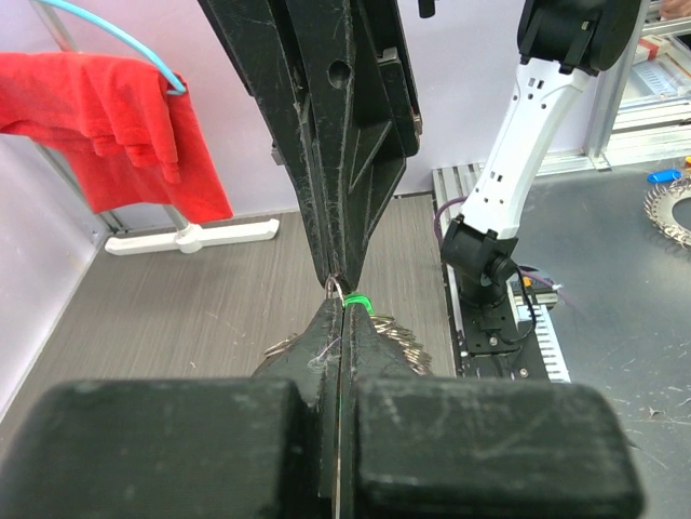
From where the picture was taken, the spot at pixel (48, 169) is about 81.7 cm away.
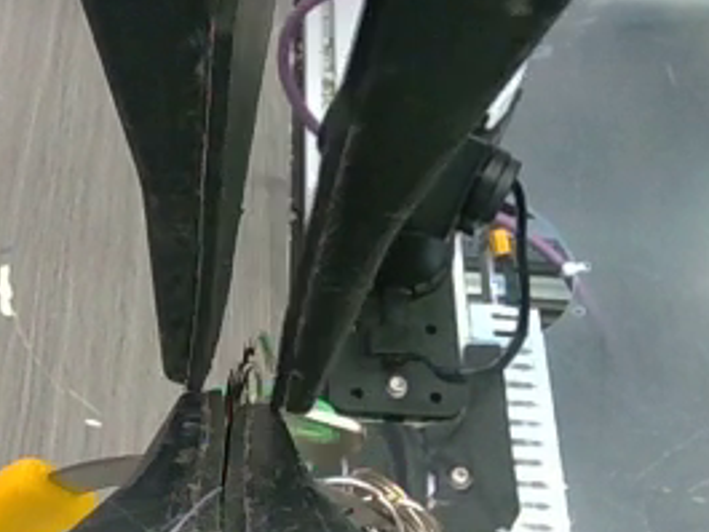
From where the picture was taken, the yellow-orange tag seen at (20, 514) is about 17.7 cm away.
